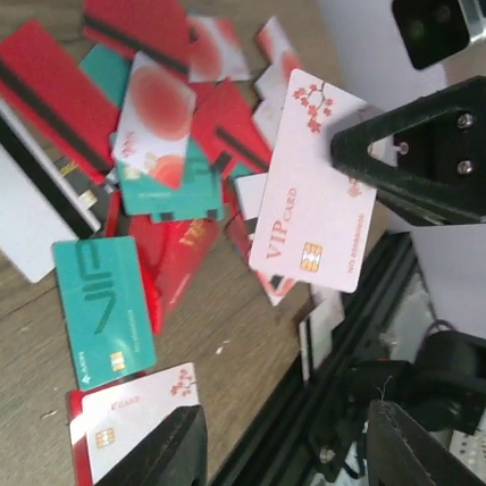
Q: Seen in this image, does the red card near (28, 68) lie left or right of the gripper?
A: left
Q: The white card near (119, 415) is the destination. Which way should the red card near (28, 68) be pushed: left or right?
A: right
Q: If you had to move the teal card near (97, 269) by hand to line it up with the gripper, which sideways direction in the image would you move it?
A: right
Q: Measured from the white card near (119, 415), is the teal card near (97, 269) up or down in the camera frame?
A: up
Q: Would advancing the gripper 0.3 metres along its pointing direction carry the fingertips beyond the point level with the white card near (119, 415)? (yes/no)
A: yes
